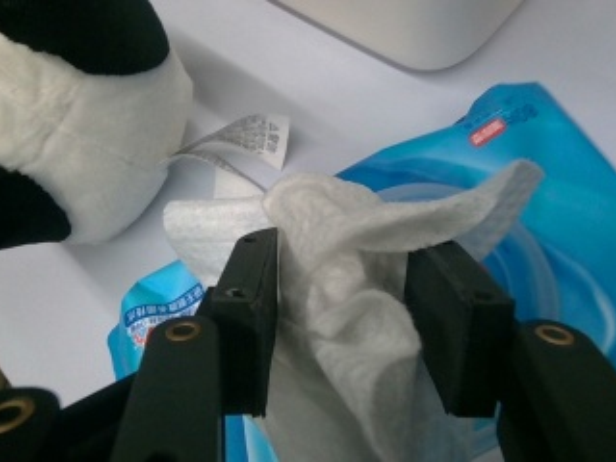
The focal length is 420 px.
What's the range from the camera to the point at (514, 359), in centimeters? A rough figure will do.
The depth is 7 centimeters.

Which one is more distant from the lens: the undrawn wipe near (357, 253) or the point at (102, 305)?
The point at (102, 305) is the farther one.

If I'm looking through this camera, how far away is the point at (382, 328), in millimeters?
84 millimeters or so.

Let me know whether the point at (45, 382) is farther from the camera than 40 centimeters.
Nope.

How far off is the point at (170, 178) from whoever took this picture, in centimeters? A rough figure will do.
26 centimeters.

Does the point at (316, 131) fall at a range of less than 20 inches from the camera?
Yep.

